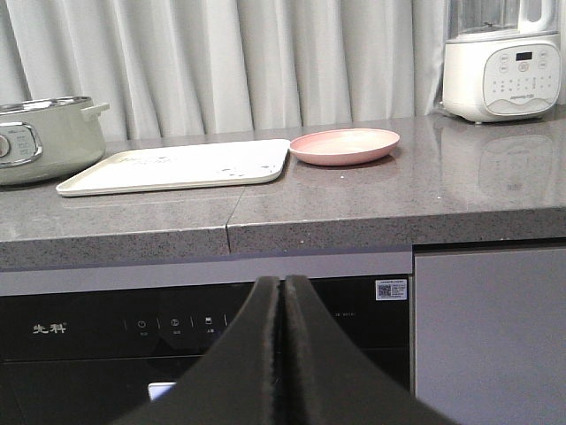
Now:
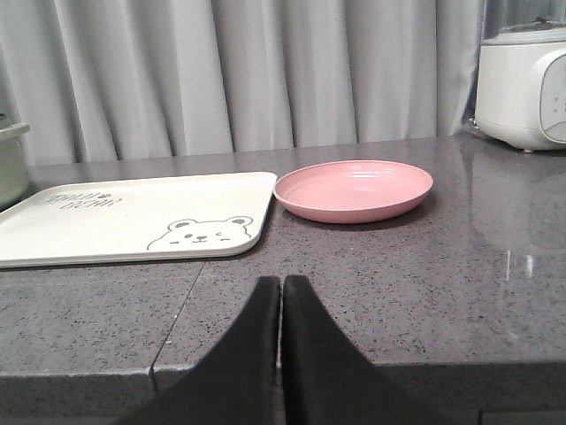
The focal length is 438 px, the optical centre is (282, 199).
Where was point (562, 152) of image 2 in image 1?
[503, 123]
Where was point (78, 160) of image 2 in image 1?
[129, 138]
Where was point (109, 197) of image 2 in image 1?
[166, 158]
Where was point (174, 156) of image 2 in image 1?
[206, 134]
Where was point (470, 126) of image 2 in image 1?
[440, 107]
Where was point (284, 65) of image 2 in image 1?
[294, 61]
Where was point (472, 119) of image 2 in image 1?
[441, 102]
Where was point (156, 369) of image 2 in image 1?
[228, 226]
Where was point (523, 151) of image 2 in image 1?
[475, 123]
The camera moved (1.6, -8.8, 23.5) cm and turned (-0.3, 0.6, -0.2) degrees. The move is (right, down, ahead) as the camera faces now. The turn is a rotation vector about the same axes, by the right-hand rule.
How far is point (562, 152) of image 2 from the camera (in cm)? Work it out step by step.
Same point in image 1: (503, 123)
Lens distortion: small
Without the rotation = (503, 123) rotated by (0.3, -0.6, 0.2) degrees = (498, 122)
Shift in x = 498 - 562 = -64 px
Pixels from centre = 498 - 282 = 216 px
Depth = (focal length · move right - pixels from centre · move ahead) / shift = (438 · 1.6 - 216 · 23.5) / (-64) = (700.8 - 5076) / (-64) = -4375.2 / (-64) = 68.4 cm
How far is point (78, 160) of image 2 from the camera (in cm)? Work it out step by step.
Same point in image 1: (129, 138)
Lens distortion: small
Without the rotation = (129, 138) rotated by (0.3, -0.6, 0.2) degrees = (124, 135)
Shift in x = 124 - 78 = 46 px
Pixels from centre = 124 - 282 = -158 px
Depth = (focal length · move right - pixels from centre · move ahead) / shift = (438 · 1.6 - (-158) · 23.5) / 46 = (700.8 - (-3713)) / 46 = 4413.8 / 46 = 96.0 cm
